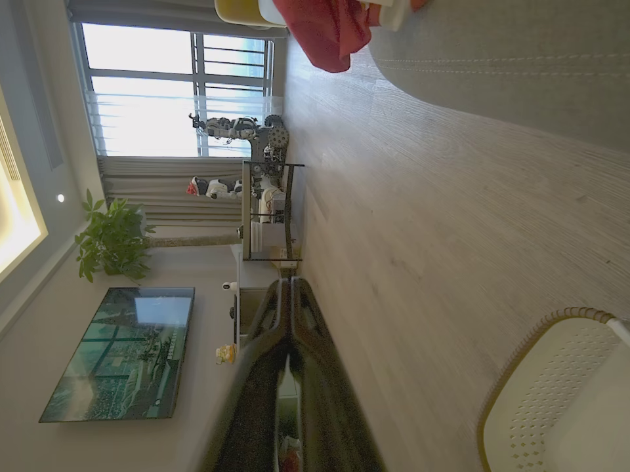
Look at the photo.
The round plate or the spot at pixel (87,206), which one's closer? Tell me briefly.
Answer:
I don't see any round plate in this image.
How far off is the spot at pixel (216,308) from whoever took this picture? Answer in a sentence.
Answer:
The spot at pixel (216,308) lies at roughly 2.79 meters from the camera.
Is a plant visible?
Answer:
Yes.
At which pixel can you see the wall screen, and how far away, in metres?
Answer:
(123,354), 2.43 meters
